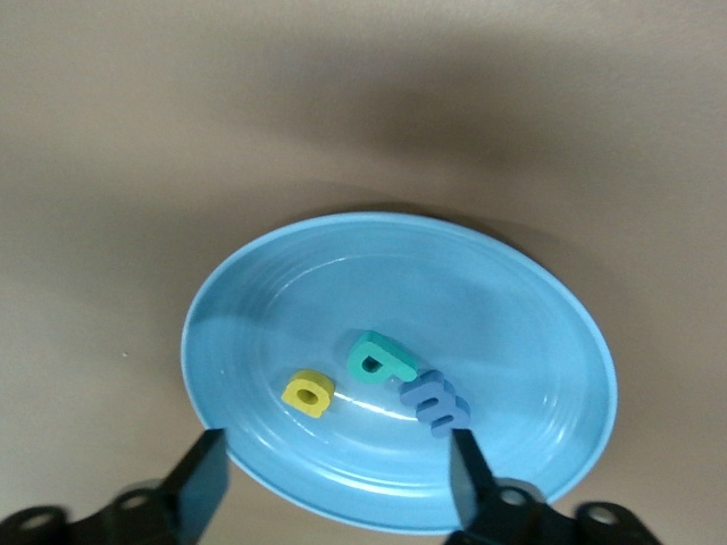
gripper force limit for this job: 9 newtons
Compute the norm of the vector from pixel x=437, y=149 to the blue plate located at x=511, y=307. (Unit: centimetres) 7.2
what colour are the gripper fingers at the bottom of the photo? black
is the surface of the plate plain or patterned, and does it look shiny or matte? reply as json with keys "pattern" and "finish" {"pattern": "plain", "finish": "shiny"}
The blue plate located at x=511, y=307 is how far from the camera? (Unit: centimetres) 18.4
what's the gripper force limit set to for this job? 9 newtons
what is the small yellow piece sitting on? the blue plate
